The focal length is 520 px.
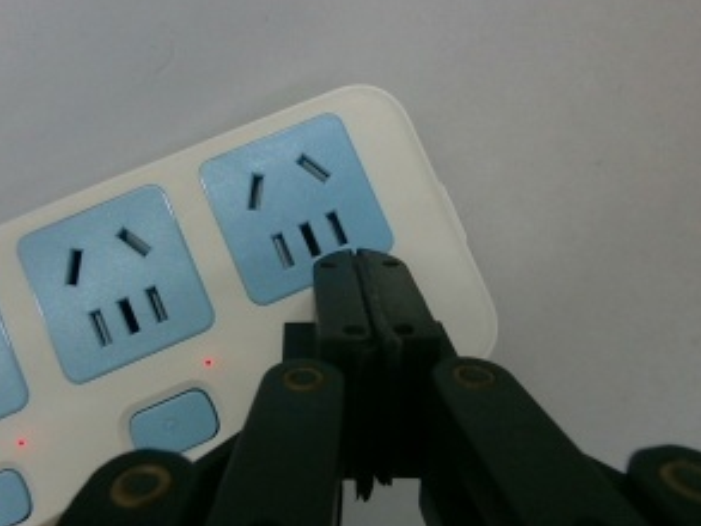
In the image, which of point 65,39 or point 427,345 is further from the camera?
point 65,39

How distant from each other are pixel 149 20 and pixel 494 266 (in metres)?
0.121

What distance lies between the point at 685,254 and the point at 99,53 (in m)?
0.178

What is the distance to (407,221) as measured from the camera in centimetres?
11.7

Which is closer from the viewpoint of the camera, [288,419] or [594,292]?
[288,419]

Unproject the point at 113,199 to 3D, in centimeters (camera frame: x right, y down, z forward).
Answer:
(-5.2, -1.4, 11.0)

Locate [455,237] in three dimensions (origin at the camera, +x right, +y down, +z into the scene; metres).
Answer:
(0.023, -0.006, 0.118)

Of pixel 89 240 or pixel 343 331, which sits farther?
pixel 89 240

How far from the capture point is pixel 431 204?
4.65 inches

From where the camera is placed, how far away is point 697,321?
15.4 cm

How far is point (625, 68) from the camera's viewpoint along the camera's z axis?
159 mm

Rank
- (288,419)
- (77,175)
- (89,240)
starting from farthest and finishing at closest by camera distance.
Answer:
(77,175) → (89,240) → (288,419)

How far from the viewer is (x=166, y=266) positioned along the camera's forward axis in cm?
11.0

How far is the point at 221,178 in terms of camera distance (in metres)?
0.113

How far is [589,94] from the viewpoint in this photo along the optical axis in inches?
6.18

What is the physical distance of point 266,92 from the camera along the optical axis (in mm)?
147

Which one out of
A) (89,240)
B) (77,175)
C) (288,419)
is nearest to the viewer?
(288,419)

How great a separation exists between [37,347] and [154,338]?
0.025 metres

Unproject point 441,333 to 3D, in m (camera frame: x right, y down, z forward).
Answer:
(0.013, 0.011, 0.079)

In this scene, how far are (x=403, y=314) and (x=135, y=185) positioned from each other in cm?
6.8

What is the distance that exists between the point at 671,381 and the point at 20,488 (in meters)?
0.166

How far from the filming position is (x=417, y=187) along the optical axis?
0.118 m

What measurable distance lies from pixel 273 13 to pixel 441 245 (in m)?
0.087
